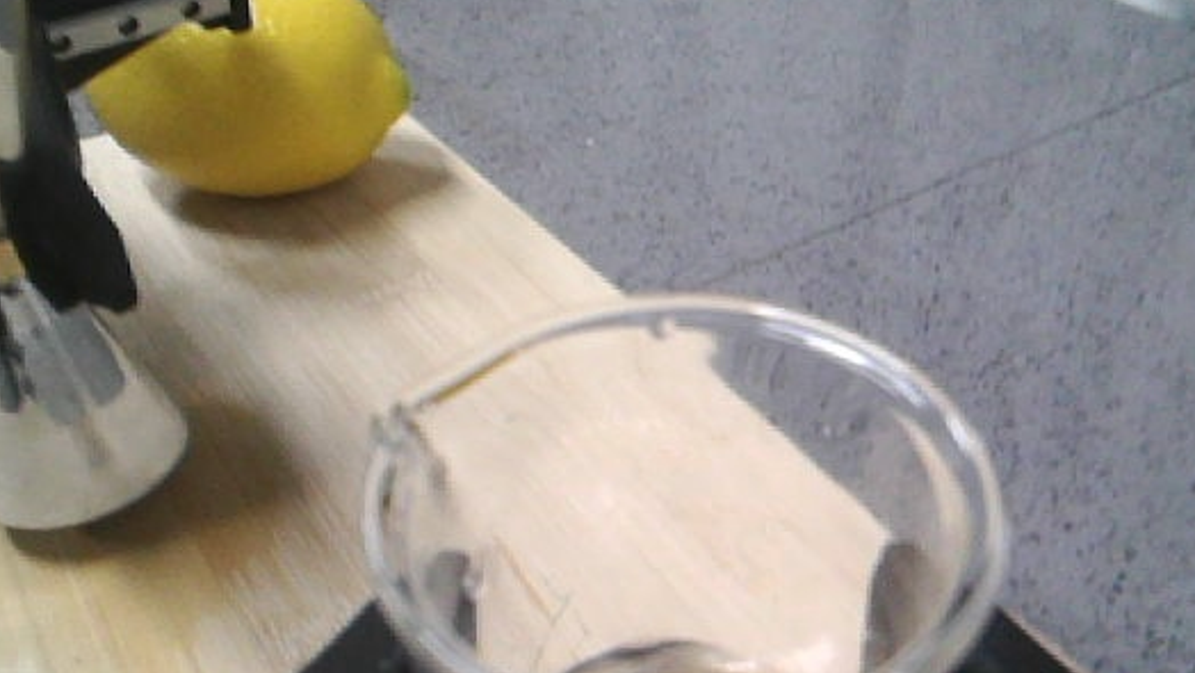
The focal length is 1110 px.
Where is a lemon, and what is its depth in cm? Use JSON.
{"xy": [277, 108], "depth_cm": 29.3}
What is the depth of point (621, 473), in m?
0.114
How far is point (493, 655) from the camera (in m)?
0.111
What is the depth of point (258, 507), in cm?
23.2
